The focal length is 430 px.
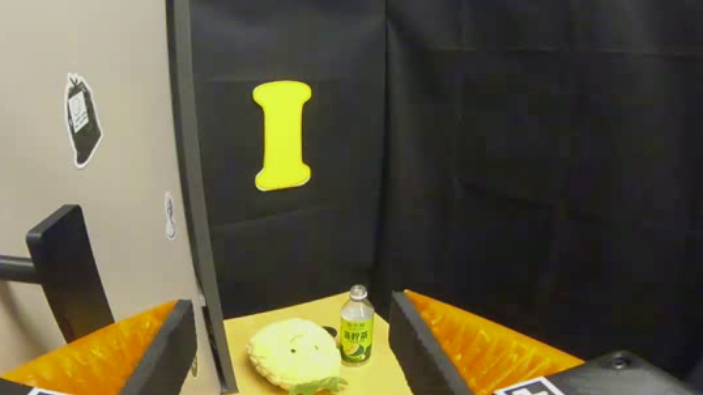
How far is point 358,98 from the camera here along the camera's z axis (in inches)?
45.83

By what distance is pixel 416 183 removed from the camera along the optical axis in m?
1.245

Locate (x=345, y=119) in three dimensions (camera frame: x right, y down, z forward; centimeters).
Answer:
(-1.4, -24.4, 116.1)

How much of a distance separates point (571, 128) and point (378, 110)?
1.890 feet

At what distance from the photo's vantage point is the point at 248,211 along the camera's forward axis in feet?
3.516

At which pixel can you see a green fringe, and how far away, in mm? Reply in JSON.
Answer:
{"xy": [312, 389], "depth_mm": 690}

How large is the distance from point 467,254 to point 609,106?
580 mm

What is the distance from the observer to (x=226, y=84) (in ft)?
3.053

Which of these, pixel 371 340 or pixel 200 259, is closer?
pixel 200 259

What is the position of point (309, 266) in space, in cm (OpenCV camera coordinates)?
(-11.9, 23.3, 124.3)

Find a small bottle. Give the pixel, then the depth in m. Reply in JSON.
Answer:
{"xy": [357, 326], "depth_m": 0.750}

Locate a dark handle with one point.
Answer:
[62,271]

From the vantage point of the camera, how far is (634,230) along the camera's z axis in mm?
741

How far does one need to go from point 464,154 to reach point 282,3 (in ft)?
2.094

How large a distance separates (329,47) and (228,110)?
13.39 inches

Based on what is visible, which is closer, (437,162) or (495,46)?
(495,46)

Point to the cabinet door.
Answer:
(3, 66)

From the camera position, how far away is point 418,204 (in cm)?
125.9

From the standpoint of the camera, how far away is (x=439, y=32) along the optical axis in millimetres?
1034

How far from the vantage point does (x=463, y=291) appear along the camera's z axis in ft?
3.848

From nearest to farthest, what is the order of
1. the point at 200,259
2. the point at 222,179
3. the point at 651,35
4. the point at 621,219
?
the point at 200,259, the point at 651,35, the point at 621,219, the point at 222,179
